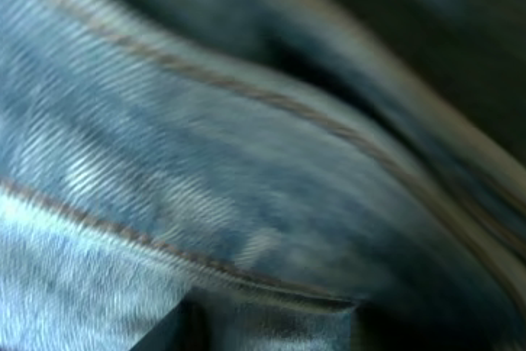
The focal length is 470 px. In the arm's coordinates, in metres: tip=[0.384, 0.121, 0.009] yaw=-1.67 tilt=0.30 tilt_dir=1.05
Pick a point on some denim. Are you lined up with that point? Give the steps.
Denim: at (131, 134)
Going straight down, the gripper lands at: (275, 327)
Gap right in the picture ≈ -0.026 m
Gap up in the picture ≈ 0.040 m
Picture right, in the arm's axes = (cos(yaw), sin(yaw)) = (cos(-1.67), sin(-1.67)) = (-0.099, -0.995)
Picture up, in the arm's axes = (-sin(yaw), cos(yaw)) = (0.995, -0.099)
Move = gap right × picture right + gap up × picture up = -0.026 × (-0.099, -0.995) + 0.040 × (0.995, -0.099) = (0.042, 0.022) m
New position = tip + move = (0.384, 0.121) + (0.042, 0.022) = (0.426, 0.143) m
Length of the move = √(0.042² + 0.022²) = 0.047 m
Lined up (within 0.02 m)? 0.047 ≥ 0.02, so no
